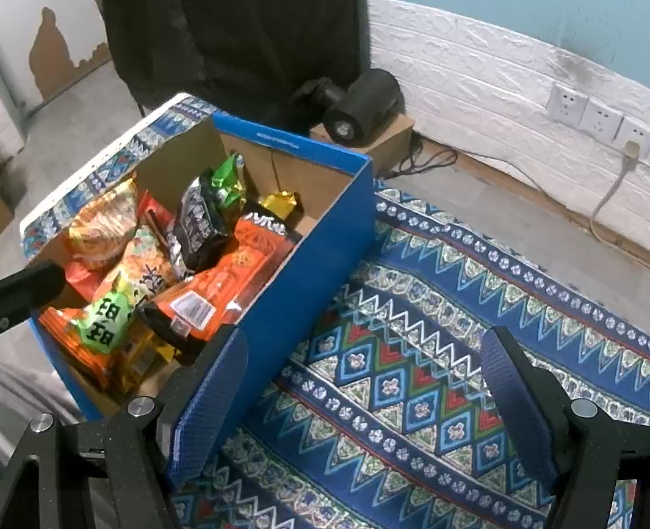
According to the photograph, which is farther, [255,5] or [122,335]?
[255,5]

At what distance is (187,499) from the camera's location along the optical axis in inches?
10.01

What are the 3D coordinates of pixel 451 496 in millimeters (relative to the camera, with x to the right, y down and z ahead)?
(97, 193, 253)

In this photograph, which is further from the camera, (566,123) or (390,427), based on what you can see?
(566,123)

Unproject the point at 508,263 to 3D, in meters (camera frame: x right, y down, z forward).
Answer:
(0.180, 0.001, 0.341)

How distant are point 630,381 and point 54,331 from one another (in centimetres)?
52.8

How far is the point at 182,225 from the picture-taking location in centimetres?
31.8

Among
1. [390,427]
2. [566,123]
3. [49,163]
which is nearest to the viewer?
[390,427]

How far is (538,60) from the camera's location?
60.6cm

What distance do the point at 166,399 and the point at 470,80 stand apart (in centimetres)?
91.2

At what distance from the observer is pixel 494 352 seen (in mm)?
96

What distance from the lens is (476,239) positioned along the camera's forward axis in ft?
1.170

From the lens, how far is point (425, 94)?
89.0 centimetres

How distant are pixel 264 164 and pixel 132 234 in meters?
0.172

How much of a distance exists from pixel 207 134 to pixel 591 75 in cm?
71.5

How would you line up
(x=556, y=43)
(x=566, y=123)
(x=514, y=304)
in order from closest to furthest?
(x=514, y=304) → (x=556, y=43) → (x=566, y=123)

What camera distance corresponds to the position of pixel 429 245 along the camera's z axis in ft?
1.198

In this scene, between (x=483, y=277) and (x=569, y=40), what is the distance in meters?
0.580

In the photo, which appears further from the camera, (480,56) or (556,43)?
(480,56)

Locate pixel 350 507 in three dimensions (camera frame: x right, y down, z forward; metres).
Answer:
(0.015, 0.194, 0.253)

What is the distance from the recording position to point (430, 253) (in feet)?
1.171

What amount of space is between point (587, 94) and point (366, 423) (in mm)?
748

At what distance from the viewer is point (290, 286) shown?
0.904 ft
